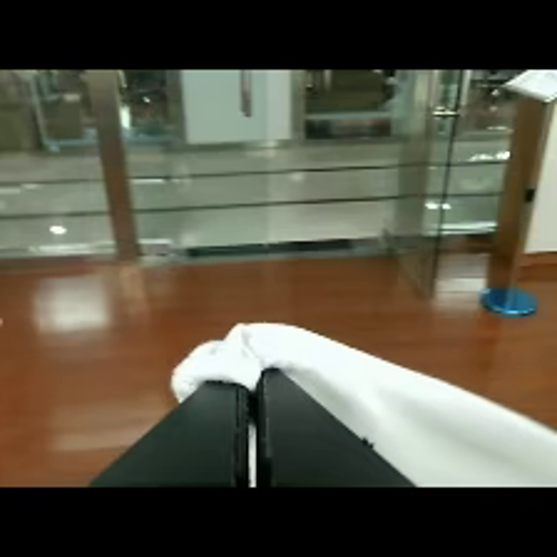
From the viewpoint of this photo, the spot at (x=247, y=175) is 32.3 inches away.
